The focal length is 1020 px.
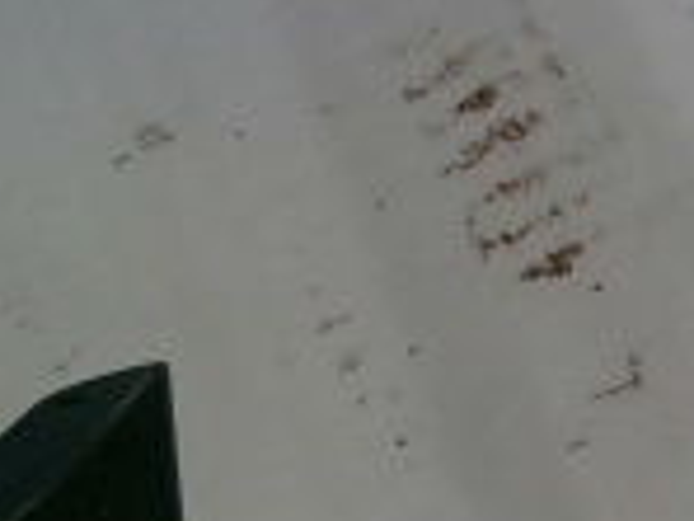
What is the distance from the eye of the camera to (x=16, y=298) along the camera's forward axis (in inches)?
10.11

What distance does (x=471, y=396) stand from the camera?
23.9 cm

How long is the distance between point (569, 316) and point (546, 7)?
0.079 metres

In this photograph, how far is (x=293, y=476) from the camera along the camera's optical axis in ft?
0.785

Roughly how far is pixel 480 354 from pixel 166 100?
10.0cm

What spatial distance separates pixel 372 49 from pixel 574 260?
7.3 cm

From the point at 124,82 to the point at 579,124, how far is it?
0.114m

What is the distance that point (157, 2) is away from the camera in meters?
0.271

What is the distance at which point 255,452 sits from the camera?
242 millimetres

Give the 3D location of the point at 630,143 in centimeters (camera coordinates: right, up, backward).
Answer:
(7.0, 2.9, -25.0)

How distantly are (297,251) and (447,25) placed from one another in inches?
2.69

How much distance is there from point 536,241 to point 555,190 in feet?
0.045

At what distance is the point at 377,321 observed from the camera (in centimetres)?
24.6

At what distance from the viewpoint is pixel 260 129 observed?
0.855 ft

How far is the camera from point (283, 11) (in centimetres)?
26.7

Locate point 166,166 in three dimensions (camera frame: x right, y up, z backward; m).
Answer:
(-0.043, 0.022, -0.261)

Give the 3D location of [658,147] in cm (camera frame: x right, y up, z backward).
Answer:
(7.7, 2.8, -24.8)

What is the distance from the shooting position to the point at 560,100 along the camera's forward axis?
0.254 m
